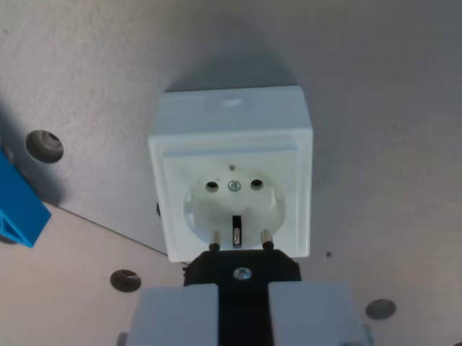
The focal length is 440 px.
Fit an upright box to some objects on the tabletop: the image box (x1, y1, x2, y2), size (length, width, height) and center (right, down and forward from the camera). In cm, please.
- white power socket: [149, 86, 313, 262], [5.9, 5.8, 5.0], [0.2, -0.2, 18.8] cm

